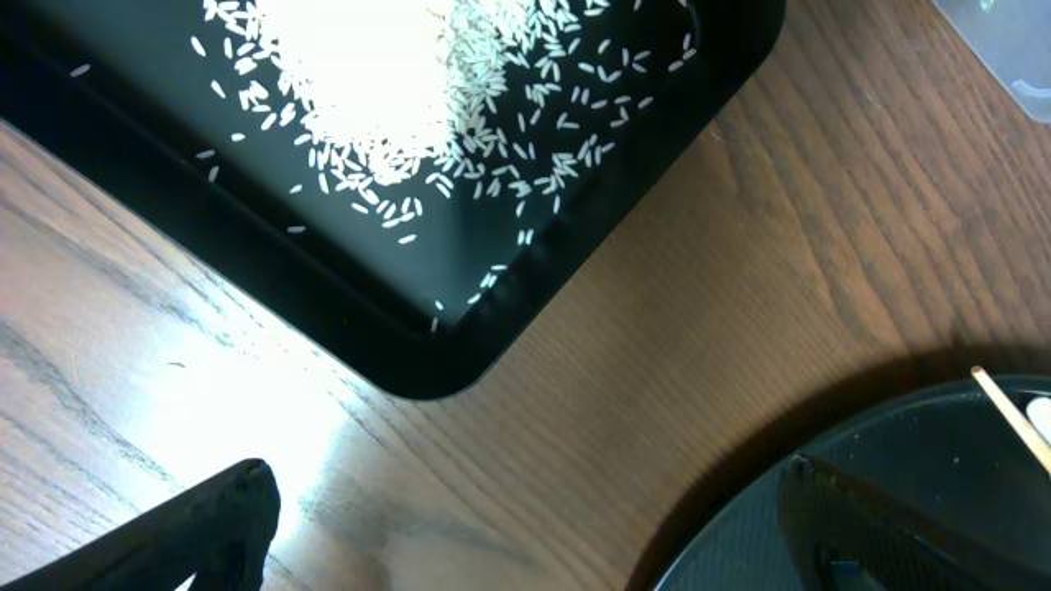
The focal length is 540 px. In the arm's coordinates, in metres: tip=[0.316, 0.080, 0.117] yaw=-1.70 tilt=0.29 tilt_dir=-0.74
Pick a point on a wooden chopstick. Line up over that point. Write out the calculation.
Wooden chopstick: at (987, 383)
Going straight down, the gripper lands at: (478, 323)
Error right in the image ≈ 0.239 m
Error up in the image ≈ -0.040 m
Image right, in the arm's axes = (cos(yaw), sin(yaw)) = (cos(-1.70), sin(-1.70)) = (-0.129, -0.992)
Image up, in the arm's axes = (-sin(yaw), cos(yaw)) = (0.992, -0.129)
Move = error right × image right + error up × image up = 0.239 × (-0.129, -0.992) + (-0.040) × (0.992, -0.129) = (-0.071, -0.232) m
Goal = tip + move = (0.316, 0.080) + (-0.071, -0.232) = (0.245, -0.152) m
Length of the move = √((-0.071)² + (-0.232)²) = 0.243 m
Lined up before the move (within 0.02 m)? 0.243 ≥ 0.02, so no
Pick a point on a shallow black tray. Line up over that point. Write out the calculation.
Shallow black tray: at (92, 117)
Going straight down, the gripper lands at: (478, 323)
Error right in the image ≈ -0.124 m
Error up in the image ≈ 0.072 m
Image right, in the arm's axes = (cos(yaw), sin(yaw)) = (cos(-1.70), sin(-1.70)) = (-0.129, -0.992)
Image up, in the arm's axes = (-sin(yaw), cos(yaw)) = (0.992, -0.129)
Move = error right × image right + error up × image up = -0.124 × (-0.129, -0.992) + 0.072 × (0.992, -0.129) = (0.087, 0.114) m
Goal = tip + move = (0.316, 0.080) + (0.087, 0.114) = (0.403, 0.194) m
Length of the move = √(0.087² + 0.114²) = 0.143 m
Lined up before the move (within 0.02 m)? 0.143 ≥ 0.02, so no
